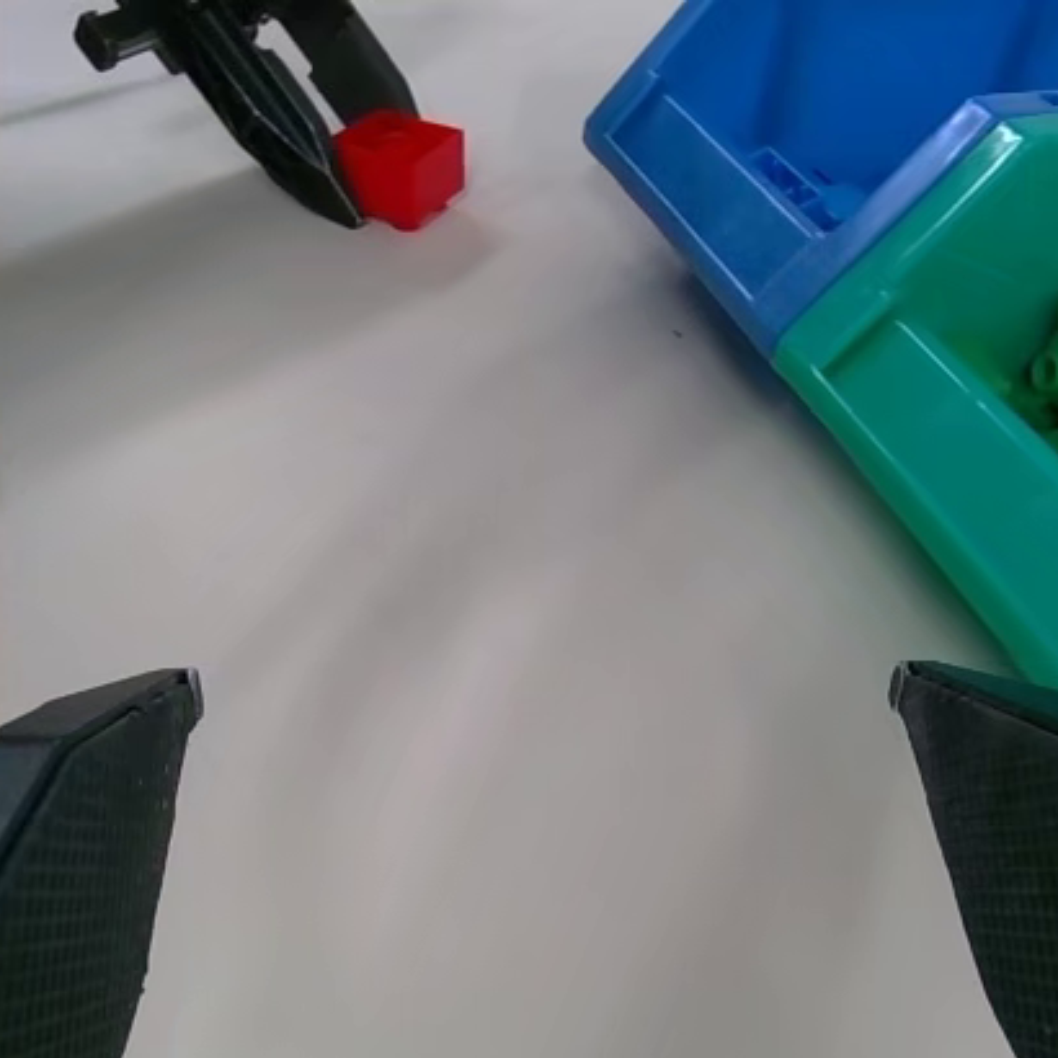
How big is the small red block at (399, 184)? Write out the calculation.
True size ≈ 3.7 cm
Opposite edges: (399, 114), (399, 228)
Size in the image = 228 − 114 = 114 px
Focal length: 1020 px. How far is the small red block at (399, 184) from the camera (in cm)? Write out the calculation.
Depth = focal length × true size ÷ size in the image = 1020 × 3.7 ÷ 114 = 33.1 cm
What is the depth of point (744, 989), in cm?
17.0
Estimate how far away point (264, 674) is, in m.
0.22
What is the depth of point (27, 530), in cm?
24.1
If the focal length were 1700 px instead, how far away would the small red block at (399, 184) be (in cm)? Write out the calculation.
Depth = focal length × true size ÷ size in the image = 1700 × 3.7 ÷ 114 = 55.2 cm
